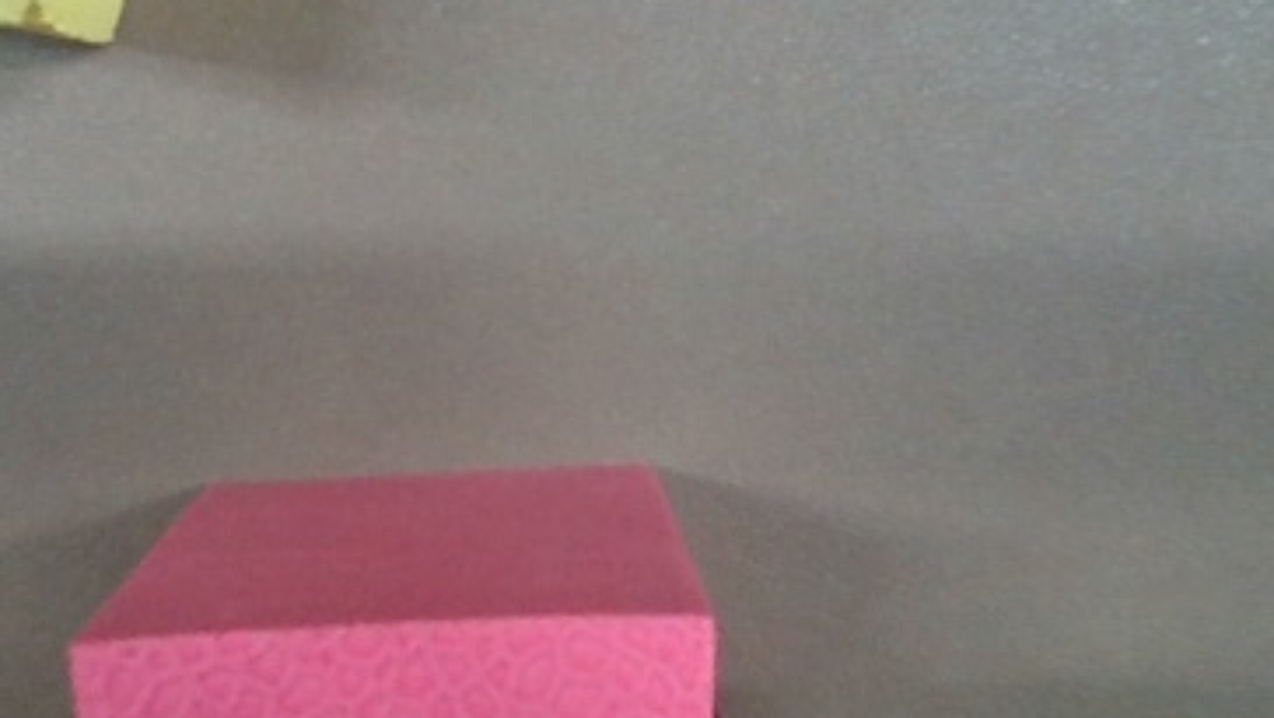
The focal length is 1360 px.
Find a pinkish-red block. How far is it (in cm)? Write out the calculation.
Location: (369, 660)
Edge pixels: (75, 678), (712, 647)
Size in the image = sqrt((712 - 75)**2 + (678 - 647)**2) = 638 px
Real size ~ 5.6 cm
Depth = focal length * real size / size in the image = 1360 * 5.6 / 638 = 11.9 cm
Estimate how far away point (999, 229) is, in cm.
17.5
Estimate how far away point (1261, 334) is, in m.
0.175
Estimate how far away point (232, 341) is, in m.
0.179
